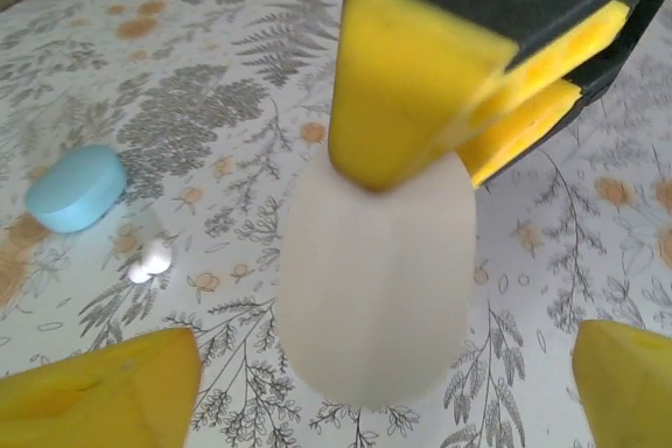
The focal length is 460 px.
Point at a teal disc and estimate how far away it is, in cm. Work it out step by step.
Location: (76, 187)
Edge pixels: (54, 163), (103, 215)
Apparent span = sqrt((103 - 54)^2 + (215 - 163)^2) = 71 px
Actual span: about 4.5 cm
Distance from the camera = focal length * actual span / apparent span = 460 * 4.5 / 71 = 29.2 cm
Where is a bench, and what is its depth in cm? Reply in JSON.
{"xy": [607, 251], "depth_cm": 25.2}
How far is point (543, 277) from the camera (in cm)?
24.3
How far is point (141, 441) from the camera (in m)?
0.072
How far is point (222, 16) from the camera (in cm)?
45.3
